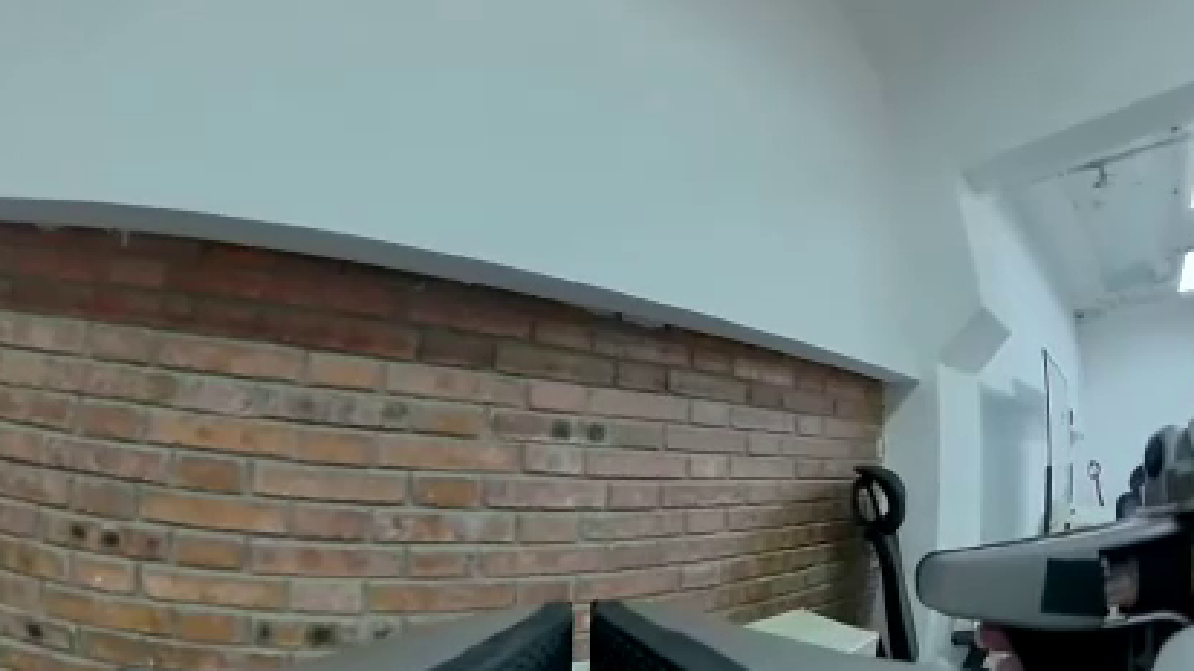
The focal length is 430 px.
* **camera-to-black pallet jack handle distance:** 39.0 inches
